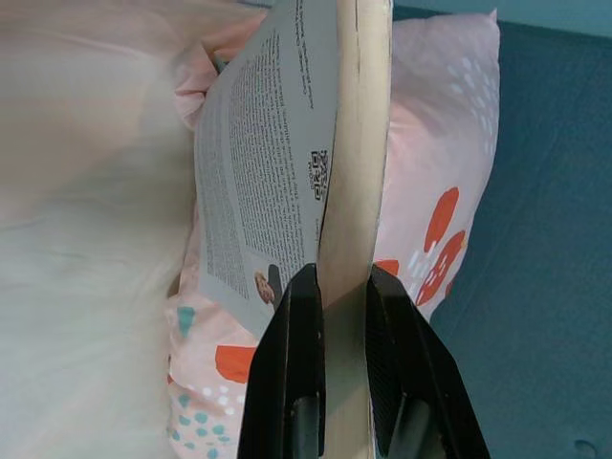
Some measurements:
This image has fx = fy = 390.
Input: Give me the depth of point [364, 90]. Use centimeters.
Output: 9.7cm
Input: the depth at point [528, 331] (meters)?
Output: 0.536m
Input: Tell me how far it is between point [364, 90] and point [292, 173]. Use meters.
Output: 0.050m
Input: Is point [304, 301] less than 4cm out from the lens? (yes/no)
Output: no
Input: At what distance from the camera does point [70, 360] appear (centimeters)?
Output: 37.9cm
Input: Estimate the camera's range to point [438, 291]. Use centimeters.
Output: 51.6cm
